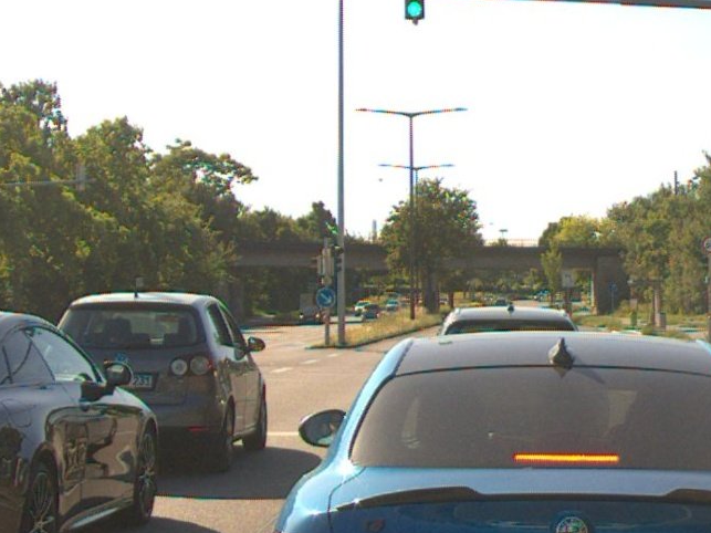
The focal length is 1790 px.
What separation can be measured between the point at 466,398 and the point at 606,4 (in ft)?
65.6

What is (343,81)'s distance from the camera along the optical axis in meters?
62.1

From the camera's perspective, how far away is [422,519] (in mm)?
4550

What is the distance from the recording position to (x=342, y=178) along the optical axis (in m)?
61.8

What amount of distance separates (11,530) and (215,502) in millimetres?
4874

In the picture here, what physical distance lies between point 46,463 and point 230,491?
4.88m

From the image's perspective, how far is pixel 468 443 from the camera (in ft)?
15.4

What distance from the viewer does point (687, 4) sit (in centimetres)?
2443

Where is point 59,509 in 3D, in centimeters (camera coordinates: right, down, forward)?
(-160, 126, 997)

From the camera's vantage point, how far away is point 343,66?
61.9 m

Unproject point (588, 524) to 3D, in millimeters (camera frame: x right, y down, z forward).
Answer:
(591, 626, 4486)

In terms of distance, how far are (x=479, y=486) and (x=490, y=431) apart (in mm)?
236

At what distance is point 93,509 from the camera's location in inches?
435

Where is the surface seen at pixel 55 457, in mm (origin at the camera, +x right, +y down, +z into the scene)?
(-1621, 992, 9966)

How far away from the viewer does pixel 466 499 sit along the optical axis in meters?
4.60

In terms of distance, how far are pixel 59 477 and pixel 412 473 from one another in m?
5.51

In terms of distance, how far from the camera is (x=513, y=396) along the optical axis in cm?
501
